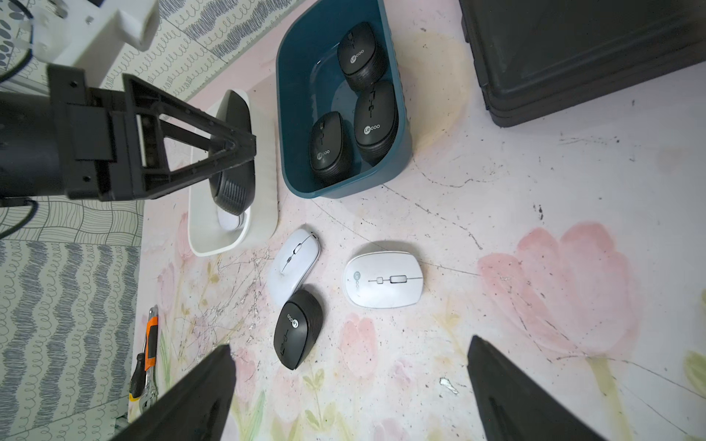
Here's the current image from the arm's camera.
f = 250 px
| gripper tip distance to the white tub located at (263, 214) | 30.2 centimeters |
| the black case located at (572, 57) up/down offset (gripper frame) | up 10.3 centimeters |
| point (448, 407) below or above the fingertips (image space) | below |
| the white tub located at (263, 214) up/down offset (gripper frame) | down 7.2 centimeters |
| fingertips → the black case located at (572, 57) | 23.3 centimeters |
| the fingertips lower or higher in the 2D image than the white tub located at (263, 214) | lower |
